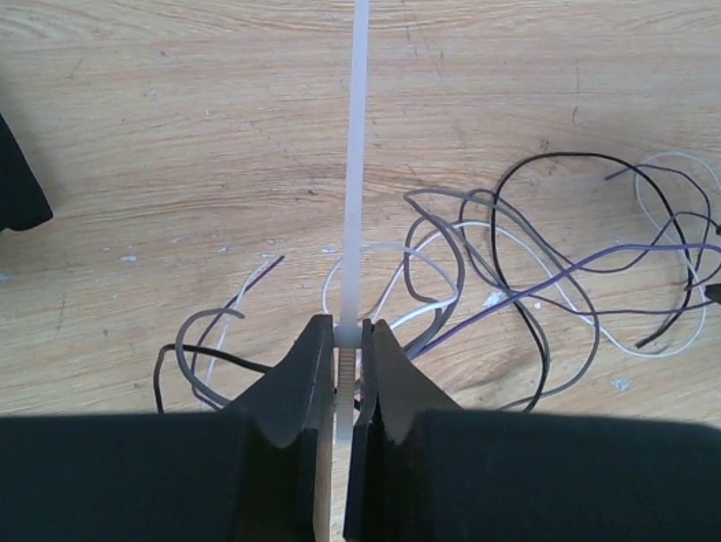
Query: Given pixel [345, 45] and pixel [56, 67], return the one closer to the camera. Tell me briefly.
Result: It's pixel [56, 67].
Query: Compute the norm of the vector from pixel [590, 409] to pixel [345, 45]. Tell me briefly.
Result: It's about 12.0 inches.
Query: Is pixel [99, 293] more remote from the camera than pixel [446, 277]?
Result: Nope.
